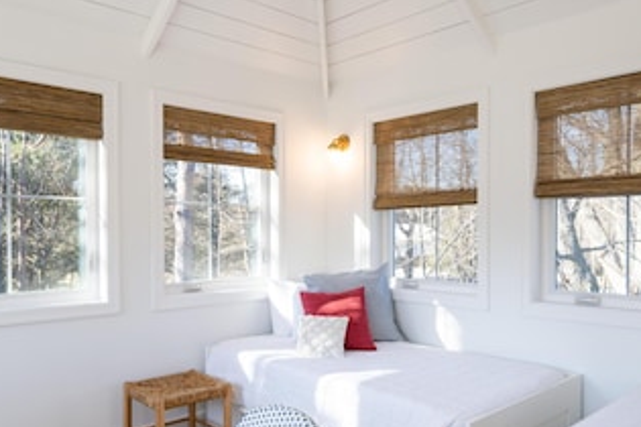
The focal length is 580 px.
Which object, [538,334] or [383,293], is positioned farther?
[383,293]

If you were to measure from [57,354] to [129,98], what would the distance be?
1.45 m

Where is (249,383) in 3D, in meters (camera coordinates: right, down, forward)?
(-0.39, 0.95, 3.15)

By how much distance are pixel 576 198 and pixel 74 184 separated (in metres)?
2.73

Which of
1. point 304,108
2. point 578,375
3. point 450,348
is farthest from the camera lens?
point 304,108

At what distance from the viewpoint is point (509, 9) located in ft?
10.2

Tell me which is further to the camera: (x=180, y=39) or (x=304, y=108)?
(x=304, y=108)

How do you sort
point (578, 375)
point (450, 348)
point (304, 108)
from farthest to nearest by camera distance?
point (304, 108) → point (450, 348) → point (578, 375)

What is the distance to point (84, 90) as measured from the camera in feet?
10.4

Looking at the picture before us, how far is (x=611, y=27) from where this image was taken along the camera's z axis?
2.84m

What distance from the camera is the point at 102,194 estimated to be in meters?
3.23

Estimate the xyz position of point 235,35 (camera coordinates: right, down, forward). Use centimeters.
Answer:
(-51, -107, 363)

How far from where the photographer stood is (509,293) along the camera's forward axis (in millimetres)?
3128

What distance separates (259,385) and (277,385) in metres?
0.17

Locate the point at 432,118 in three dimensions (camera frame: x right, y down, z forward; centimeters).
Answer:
(70, -57, 359)

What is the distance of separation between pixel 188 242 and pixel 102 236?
57 centimetres

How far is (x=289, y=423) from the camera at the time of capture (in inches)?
48.1

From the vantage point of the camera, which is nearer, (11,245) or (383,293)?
(11,245)

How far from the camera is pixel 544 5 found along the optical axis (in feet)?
9.85

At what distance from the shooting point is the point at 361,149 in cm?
402

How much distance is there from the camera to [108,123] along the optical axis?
3244mm

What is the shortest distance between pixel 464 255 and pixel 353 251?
2.80ft

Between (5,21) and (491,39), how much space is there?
2502 millimetres
